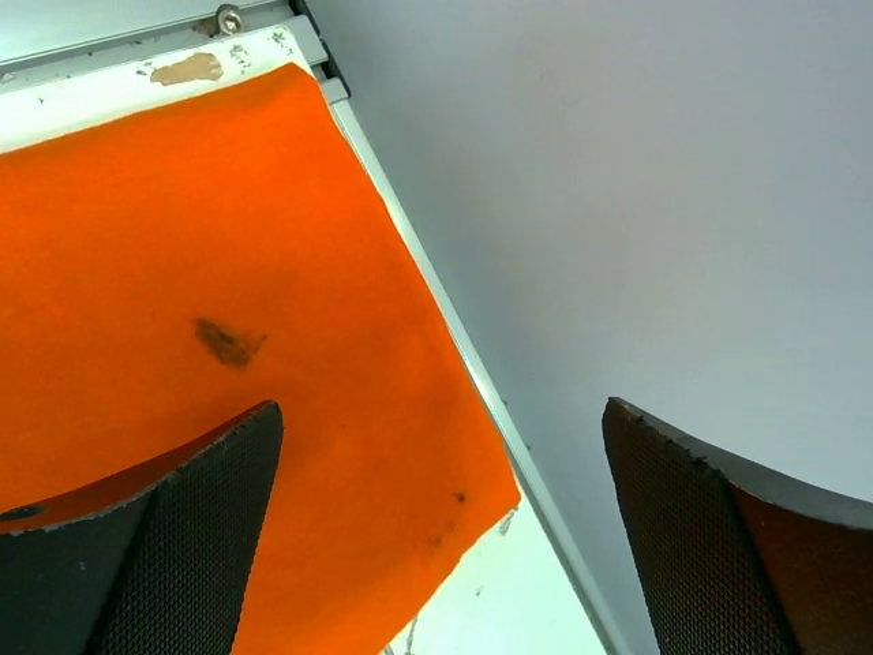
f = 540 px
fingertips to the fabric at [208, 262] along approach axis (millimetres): 51
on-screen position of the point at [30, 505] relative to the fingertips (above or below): below
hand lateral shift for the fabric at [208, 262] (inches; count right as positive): -3.1
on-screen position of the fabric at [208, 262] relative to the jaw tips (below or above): above
